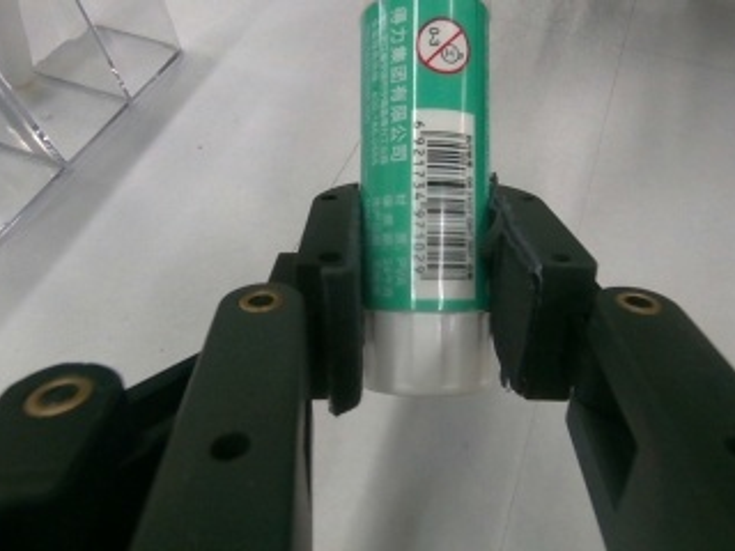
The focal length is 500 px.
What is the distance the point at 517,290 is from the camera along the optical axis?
79mm

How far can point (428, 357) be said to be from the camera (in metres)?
0.084

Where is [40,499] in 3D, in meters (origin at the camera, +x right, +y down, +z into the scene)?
(-0.029, 0.020, 0.045)

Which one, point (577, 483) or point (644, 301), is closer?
point (644, 301)

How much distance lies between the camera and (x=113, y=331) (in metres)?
0.163

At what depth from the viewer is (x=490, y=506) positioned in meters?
0.131

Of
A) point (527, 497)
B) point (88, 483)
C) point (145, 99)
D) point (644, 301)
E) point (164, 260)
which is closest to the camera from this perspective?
point (88, 483)

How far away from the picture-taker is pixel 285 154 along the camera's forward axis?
0.202 metres

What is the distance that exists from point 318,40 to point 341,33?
0.012 m

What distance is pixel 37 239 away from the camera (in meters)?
0.184

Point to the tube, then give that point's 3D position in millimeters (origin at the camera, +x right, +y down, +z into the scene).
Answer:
[426, 161], at (10, -19, 84)

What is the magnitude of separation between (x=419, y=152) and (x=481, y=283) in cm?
2.5

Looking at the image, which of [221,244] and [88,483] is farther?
[221,244]

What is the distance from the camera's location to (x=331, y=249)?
0.267 feet

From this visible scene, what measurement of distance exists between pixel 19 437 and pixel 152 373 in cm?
10.9

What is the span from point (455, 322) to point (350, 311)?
20mm

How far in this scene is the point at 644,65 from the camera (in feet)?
0.738

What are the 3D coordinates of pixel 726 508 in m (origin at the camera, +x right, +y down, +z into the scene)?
(0.031, 0.020, 0.042)
